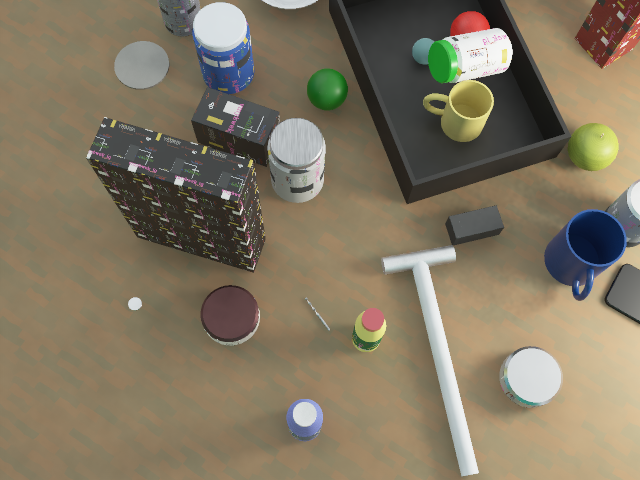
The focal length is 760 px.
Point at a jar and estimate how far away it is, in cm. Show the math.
Location: (223, 47)
Opposite edges: (196, 51), (250, 44)
Size in the image = sqrt((250 - 196)**2 + (51 - 44)**2) = 54 px
Physical size ~ 8.4 cm
Distance from the camera = focal length * physical size / size in the image = 760 * 8.4 / 54 = 118.2 cm
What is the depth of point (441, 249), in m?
1.16
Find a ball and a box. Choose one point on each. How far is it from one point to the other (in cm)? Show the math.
Ball: pixel (422, 50), depth ~ 125.0 cm
Box: pixel (181, 193), depth ~ 92.1 cm
Difference in the image plane ~ 42.1 cm
Depth difference = 125.0 - 92.1 = 32.9 cm
Straight-line distance = sqrt(difference in the image plane**2 + depth difference**2) = sqrt(42.1**2 + 32.9**2) = 53.4 cm
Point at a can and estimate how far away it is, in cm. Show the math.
Location: (531, 377)
Opposite edges: (509, 355), (553, 399)
Size in the image = sqrt((553 - 509)**2 + (399 - 355)**2) = 62 px
Physical size ~ 8.5 cm
Distance from the camera = focal length * physical size / size in the image = 760 * 8.5 / 62 = 104.2 cm
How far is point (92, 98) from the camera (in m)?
1.26
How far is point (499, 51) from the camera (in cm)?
116.8
